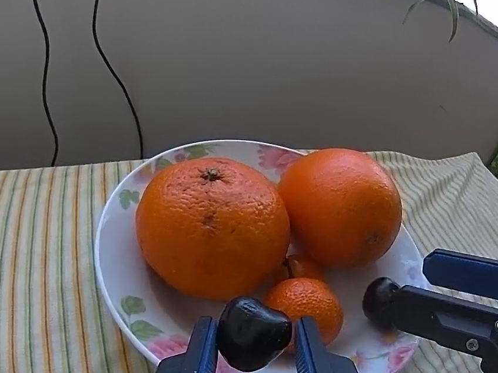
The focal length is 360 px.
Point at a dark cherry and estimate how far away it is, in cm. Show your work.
Location: (255, 336)
Edges: (218, 320), (281, 353)
Apparent span = √((281 − 218)² + (353 − 320)²) = 71 px
Real span ≈ 2.4 cm
Distance = focal length × real span / apparent span = 360 × 2.4 / 71 = 12.2 cm
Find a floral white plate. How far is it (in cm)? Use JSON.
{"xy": [122, 220], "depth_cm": 17.4}
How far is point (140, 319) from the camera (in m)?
0.141
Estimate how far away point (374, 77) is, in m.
0.464
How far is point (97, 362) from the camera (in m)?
0.149
